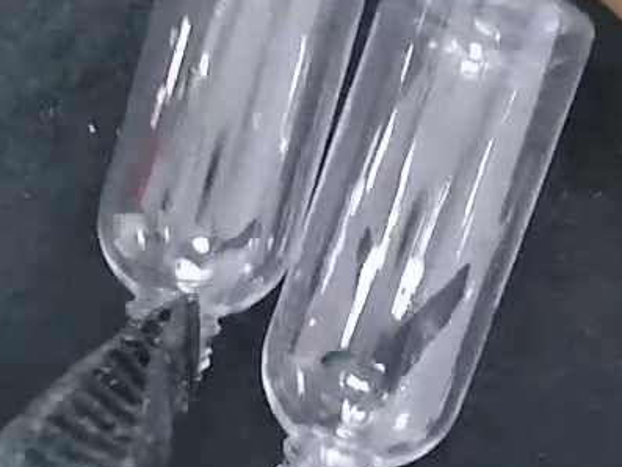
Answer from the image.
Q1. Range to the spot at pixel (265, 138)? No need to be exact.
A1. 146 mm

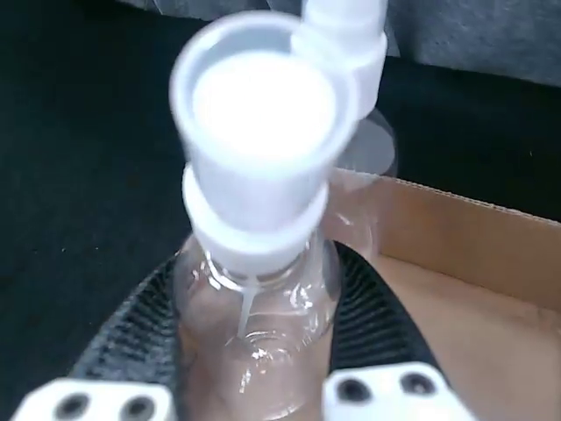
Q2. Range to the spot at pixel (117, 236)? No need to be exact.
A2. 234 mm

